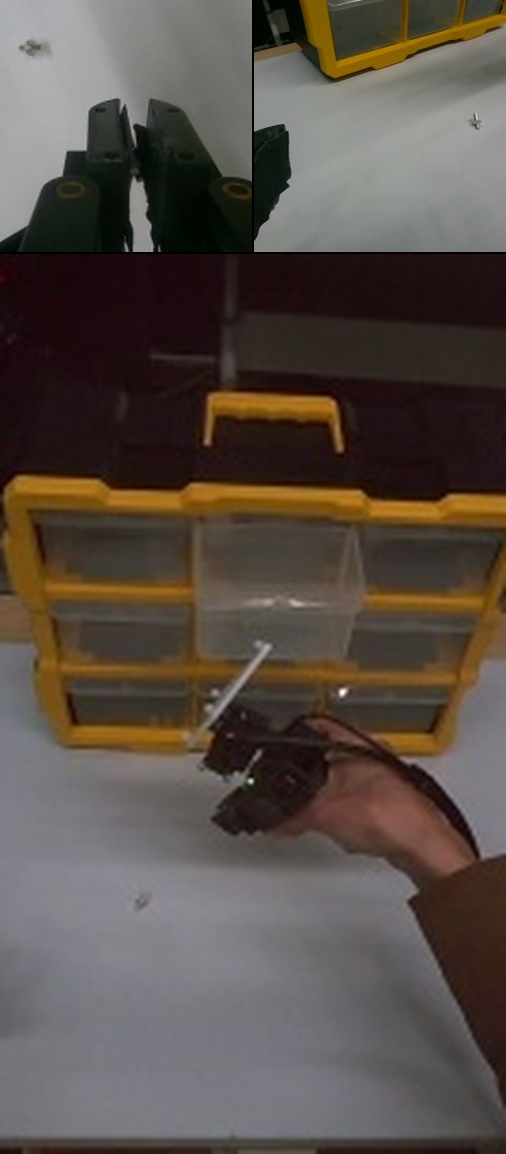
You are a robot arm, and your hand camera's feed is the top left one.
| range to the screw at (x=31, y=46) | 22 centimeters |
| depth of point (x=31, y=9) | 22 centimeters |
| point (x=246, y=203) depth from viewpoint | 7 centimeters |
